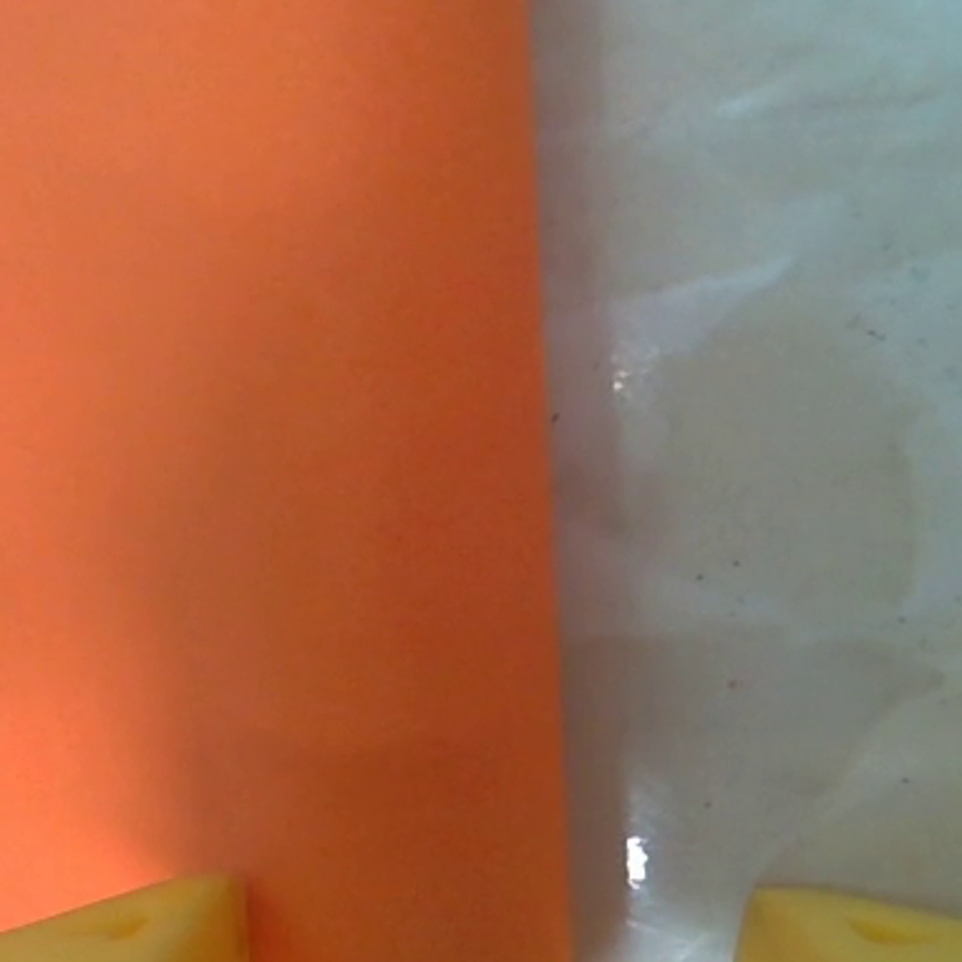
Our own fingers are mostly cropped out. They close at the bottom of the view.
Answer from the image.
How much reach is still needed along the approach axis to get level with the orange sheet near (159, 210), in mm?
24 mm.
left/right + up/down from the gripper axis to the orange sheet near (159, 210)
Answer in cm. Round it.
Left by 3 cm and up by 6 cm.
